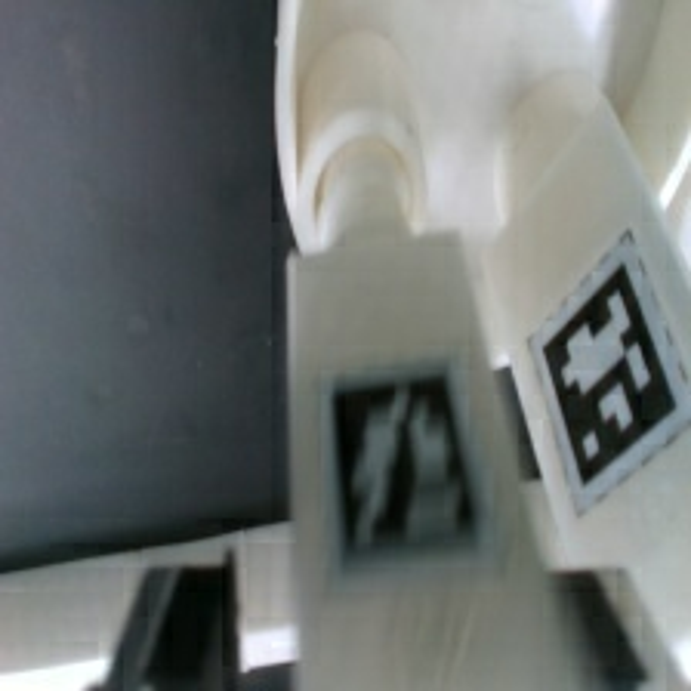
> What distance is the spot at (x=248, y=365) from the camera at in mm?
Around 190 millimetres
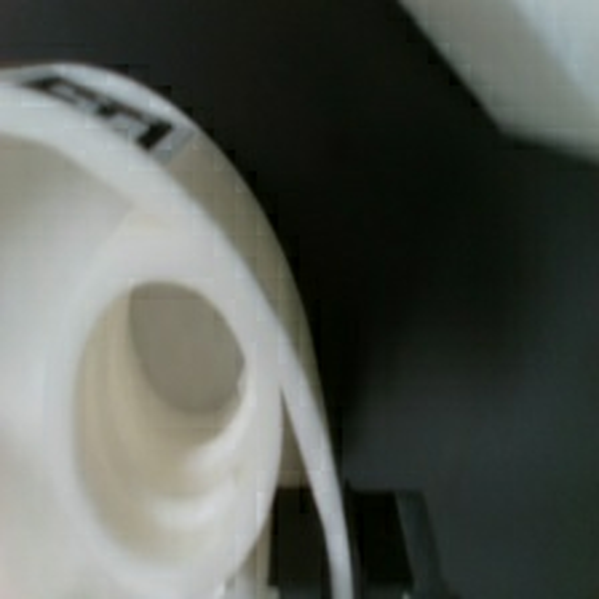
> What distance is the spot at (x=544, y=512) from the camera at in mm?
Around 105 millimetres
